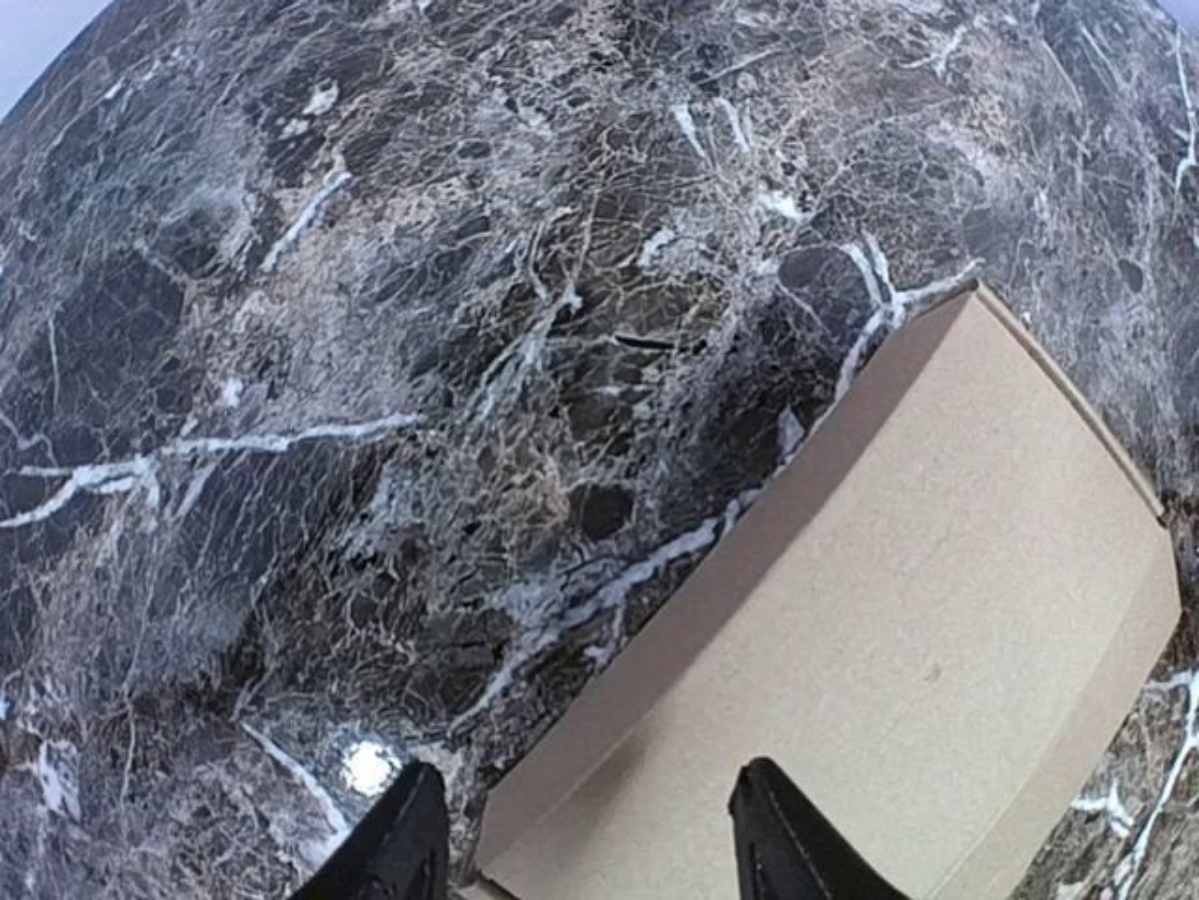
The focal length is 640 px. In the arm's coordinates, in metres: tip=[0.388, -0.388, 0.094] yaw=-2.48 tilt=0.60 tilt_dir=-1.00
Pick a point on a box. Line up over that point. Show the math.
Box: at (930, 627)
Going straight down, the gripper lands at: (589, 744)
Gap right in the image: about 0.073 m
Gap up in the image: about 0.020 m
Image right, in the arm's axes = (cos(yaw), sin(yaw)) = (cos(-2.48), sin(-2.48)) = (-0.789, -0.614)
Image up, in the arm's axes = (-sin(yaw), cos(yaw)) = (0.614, -0.789)
Move = gap right * image right + gap up * image up = 0.073 * (-0.789, -0.614) + 0.020 * (0.614, -0.789) = (-0.045, -0.061) m
New position = tip + move = (0.388, -0.388) + (-0.045, -0.061) = (0.343, -0.449) m
Length of the move = sqrt((-0.045)^2 + (-0.061)^2) = 0.076 m
Lined up already (within 0.02 m)? 0.076 >= 0.02, so no
